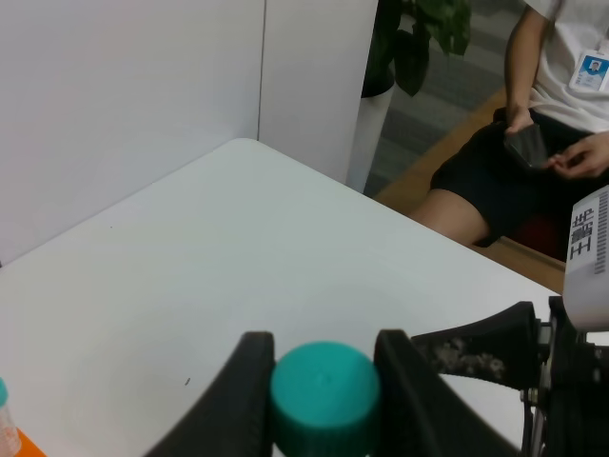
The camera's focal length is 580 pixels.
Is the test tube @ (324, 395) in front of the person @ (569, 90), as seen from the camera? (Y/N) Y
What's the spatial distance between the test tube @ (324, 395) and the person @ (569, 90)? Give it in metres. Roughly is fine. 1.15 metres
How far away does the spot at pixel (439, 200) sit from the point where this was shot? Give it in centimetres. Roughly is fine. 104 centimetres
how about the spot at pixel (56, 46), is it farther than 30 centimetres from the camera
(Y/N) Y
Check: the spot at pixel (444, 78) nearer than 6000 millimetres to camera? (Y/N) Y
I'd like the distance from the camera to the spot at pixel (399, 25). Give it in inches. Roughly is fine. 51 inches
